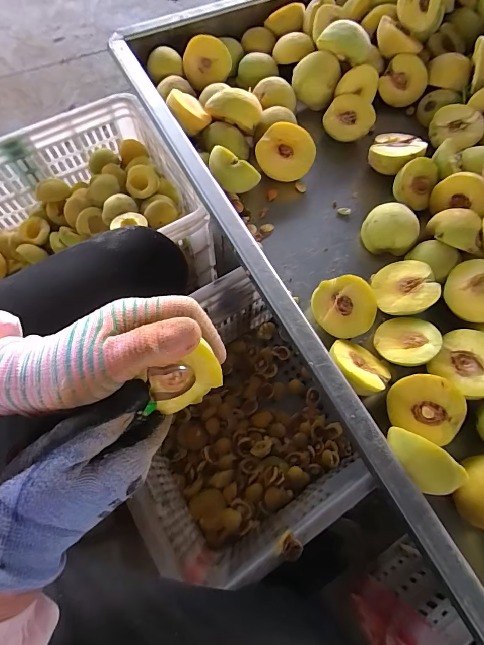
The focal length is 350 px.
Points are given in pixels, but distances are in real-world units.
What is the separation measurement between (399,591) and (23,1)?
2107 mm

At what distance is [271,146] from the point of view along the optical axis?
42.9cm

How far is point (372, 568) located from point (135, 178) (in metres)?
0.83

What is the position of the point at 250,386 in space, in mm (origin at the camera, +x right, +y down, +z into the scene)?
(17, 133, 722)

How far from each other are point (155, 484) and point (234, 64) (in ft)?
2.10

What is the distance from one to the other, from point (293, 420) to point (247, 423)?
9.3 cm

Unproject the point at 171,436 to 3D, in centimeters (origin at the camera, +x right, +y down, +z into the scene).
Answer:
(-13.7, 22.1, 68.1)

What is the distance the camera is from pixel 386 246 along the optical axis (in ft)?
1.31

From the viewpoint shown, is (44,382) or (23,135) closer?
(44,382)

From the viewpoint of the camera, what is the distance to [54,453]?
0.19 metres

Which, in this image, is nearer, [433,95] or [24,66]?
[433,95]

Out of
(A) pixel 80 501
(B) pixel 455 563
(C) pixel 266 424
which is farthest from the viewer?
(C) pixel 266 424

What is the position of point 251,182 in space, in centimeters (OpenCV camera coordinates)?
(1.1, -16.4, 41.1)

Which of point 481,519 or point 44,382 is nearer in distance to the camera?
point 44,382

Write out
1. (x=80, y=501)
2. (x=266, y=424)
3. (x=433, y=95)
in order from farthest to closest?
(x=266, y=424) > (x=433, y=95) > (x=80, y=501)

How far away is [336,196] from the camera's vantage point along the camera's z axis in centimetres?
44.7

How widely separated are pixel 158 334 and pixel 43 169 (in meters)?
0.72

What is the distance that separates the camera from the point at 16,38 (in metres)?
1.23

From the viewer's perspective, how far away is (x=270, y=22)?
1.729 feet

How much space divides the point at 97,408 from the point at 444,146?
18.92 inches

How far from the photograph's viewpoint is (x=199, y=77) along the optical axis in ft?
1.65

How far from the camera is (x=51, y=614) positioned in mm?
224

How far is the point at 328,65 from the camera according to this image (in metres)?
0.47
